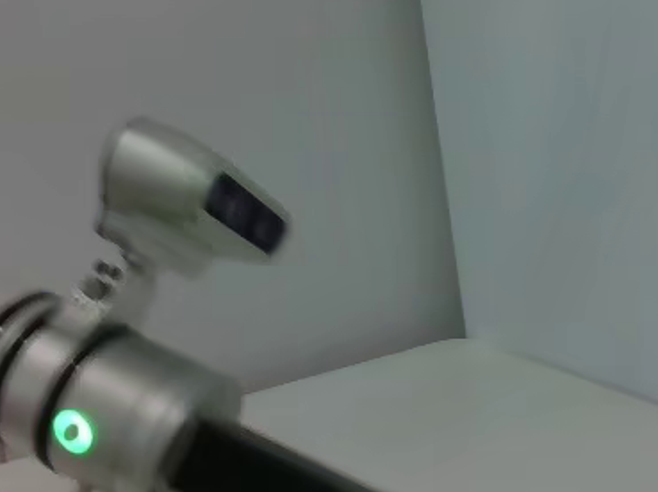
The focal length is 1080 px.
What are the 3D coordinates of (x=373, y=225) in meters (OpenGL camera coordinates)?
(0.036, 0.017, -0.873)

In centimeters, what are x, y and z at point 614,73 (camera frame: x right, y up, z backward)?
(17.1, 10.4, -63.8)

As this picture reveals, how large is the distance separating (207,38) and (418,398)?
0.302m

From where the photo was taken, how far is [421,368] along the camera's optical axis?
844 millimetres

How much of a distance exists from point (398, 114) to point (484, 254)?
13.3 cm

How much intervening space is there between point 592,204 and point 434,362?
222mm

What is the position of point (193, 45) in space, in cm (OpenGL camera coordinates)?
(-9.7, 14.5, -79.1)

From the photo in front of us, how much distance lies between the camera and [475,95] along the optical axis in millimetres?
792

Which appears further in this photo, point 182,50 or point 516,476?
point 182,50

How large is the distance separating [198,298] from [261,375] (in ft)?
0.272

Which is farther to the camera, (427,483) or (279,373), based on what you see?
(279,373)

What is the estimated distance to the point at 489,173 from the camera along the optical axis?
0.800 metres

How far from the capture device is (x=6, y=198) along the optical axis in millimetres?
758

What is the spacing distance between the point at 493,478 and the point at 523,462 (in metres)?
0.025

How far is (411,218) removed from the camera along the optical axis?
2.906 feet

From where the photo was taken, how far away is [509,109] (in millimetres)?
754

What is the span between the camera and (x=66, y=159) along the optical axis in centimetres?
76.9

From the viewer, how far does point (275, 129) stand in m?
0.826

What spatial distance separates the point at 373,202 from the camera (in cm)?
87.0

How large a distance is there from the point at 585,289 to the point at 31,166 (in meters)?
0.387
